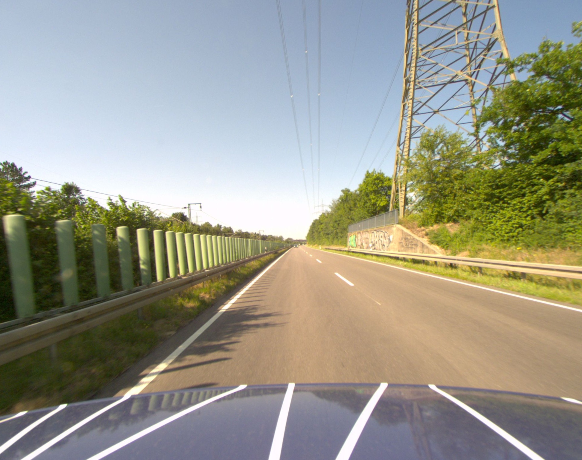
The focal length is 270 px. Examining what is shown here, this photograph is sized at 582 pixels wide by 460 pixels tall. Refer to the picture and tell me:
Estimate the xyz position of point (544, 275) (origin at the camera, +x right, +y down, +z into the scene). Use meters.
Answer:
(6.87, 1.24, 7.30)

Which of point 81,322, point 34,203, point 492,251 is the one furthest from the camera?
point 492,251

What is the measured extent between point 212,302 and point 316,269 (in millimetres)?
9398

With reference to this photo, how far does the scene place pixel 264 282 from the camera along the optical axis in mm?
11915

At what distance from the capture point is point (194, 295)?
27.4 ft

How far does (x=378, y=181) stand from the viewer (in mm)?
37867

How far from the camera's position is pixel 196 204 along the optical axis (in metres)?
33.4

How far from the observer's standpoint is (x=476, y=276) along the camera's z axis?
35.2ft

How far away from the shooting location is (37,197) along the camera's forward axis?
7.30m

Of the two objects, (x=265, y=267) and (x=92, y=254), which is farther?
(x=265, y=267)

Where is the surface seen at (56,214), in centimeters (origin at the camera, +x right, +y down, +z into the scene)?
(-635, -39, 749)

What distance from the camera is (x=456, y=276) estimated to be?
1121cm

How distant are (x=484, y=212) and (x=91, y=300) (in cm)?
1806

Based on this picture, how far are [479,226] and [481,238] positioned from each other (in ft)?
3.13

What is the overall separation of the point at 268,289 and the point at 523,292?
7778 mm

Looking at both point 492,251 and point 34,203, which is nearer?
point 34,203

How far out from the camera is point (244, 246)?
1704 centimetres

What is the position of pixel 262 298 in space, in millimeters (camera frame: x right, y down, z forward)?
(-895, 2148, 8454)

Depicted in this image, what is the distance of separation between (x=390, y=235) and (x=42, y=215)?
1945 cm

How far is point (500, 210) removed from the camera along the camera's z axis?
556 inches

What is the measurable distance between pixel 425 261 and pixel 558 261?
5019 mm

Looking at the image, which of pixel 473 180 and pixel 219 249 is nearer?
pixel 219 249

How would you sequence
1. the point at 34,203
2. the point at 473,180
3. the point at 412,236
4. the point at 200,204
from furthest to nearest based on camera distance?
the point at 200,204 → the point at 412,236 → the point at 473,180 → the point at 34,203
